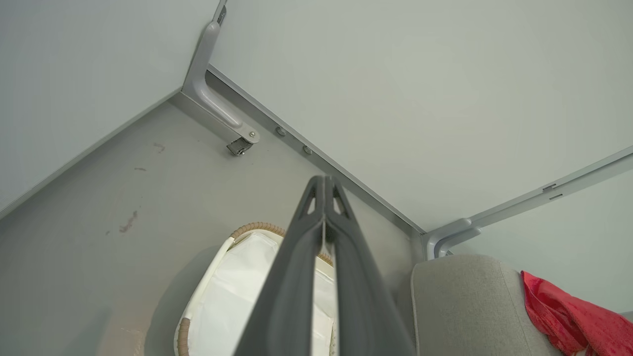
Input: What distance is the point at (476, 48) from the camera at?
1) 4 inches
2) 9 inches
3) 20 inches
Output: 3
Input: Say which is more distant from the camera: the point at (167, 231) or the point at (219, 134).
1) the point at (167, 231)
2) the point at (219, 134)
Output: 2
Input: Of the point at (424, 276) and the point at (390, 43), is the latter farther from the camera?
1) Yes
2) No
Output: 2
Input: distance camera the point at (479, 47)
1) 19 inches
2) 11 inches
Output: 1
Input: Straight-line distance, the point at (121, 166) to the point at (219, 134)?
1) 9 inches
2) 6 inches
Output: 1
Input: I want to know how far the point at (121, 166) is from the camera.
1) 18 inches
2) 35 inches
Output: 1
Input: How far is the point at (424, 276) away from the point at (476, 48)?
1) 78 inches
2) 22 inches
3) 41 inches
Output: 2
